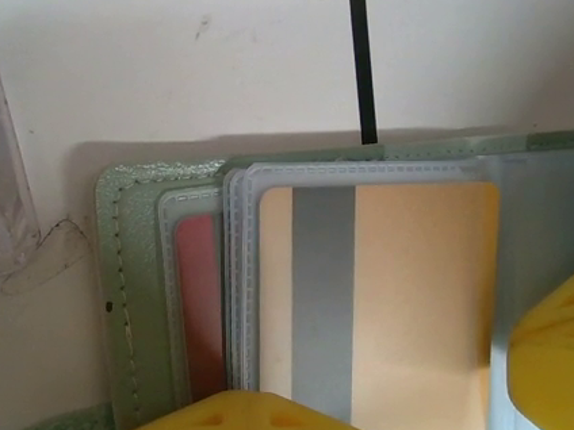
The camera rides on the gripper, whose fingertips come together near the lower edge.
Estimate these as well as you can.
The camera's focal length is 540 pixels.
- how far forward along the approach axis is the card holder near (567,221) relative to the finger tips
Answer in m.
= 0.04
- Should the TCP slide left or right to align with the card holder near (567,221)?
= right
